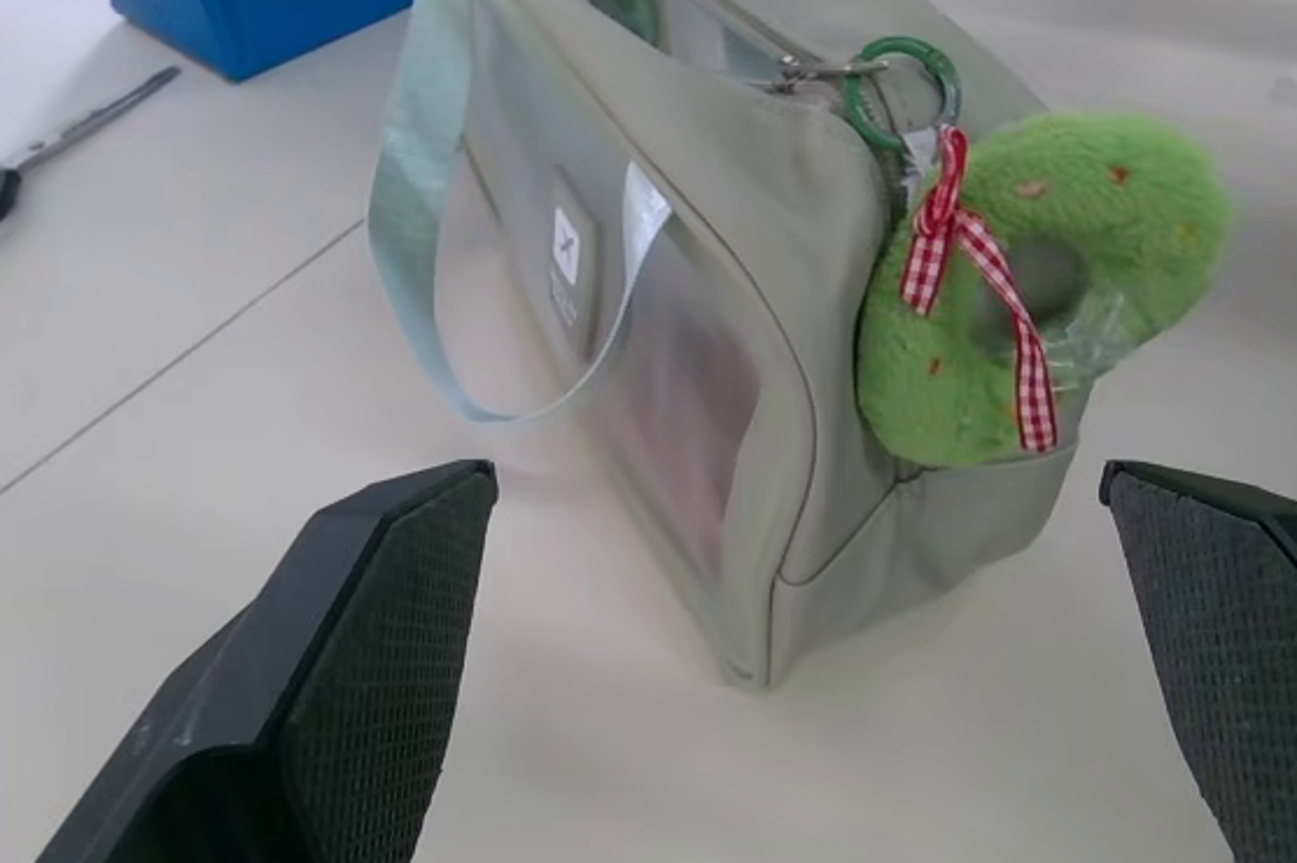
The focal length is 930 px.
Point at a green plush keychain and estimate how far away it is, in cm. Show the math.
Location: (1060, 239)
Opposite edges: (952, 465), (1120, 117)
Apparent span = sqrt((1120 - 952)^2 + (465 - 117)^2) = 386 px
Real span: about 7.2 cm
Depth = focal length * real span / apparent span = 930 * 7.2 / 386 = 17.3 cm
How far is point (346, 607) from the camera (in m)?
0.068
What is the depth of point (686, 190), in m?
0.179
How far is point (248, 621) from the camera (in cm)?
6.7
